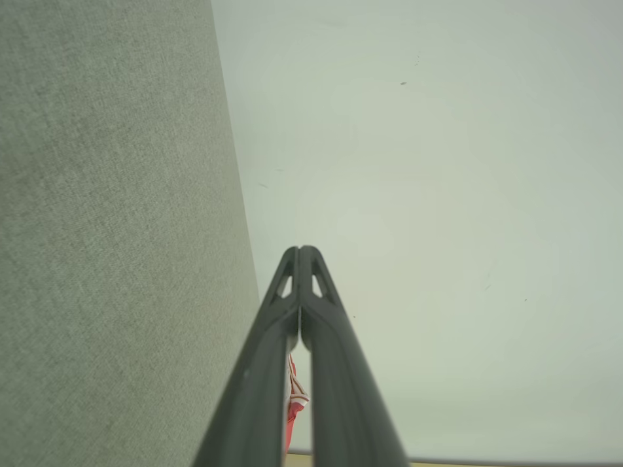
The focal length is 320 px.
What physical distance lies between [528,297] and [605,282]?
14.0 cm

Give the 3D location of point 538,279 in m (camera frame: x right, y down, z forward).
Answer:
(0.445, 0.090, 0.621)

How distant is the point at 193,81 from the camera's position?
0.993ft

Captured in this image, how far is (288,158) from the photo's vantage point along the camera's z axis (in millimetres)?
595

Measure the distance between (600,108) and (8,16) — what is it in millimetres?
669

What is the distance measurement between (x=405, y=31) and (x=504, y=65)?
0.505 ft

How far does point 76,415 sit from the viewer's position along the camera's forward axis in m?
0.154

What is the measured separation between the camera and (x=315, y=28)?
19.41 inches

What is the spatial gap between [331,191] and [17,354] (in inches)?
21.10

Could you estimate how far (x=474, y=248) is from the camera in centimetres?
60.7

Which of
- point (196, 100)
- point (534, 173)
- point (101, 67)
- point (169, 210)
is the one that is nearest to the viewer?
point (101, 67)

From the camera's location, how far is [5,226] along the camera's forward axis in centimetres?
12.0

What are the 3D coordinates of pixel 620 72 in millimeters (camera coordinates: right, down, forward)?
(441, -231, 453)

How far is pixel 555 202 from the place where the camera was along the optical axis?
1.816 ft

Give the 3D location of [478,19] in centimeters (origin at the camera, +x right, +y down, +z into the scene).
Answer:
(24.0, -30.7, 46.4)

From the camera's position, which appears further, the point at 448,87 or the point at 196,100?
the point at 448,87

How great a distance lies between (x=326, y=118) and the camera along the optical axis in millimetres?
557

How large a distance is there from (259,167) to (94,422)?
0.499 metres

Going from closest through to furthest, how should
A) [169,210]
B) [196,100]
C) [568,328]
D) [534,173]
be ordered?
1. [169,210]
2. [196,100]
3. [534,173]
4. [568,328]

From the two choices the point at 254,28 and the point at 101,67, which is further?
the point at 254,28

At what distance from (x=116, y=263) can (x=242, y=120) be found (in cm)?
43.7

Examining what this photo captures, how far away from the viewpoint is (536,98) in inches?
19.12

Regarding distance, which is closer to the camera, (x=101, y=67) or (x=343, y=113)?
(x=101, y=67)
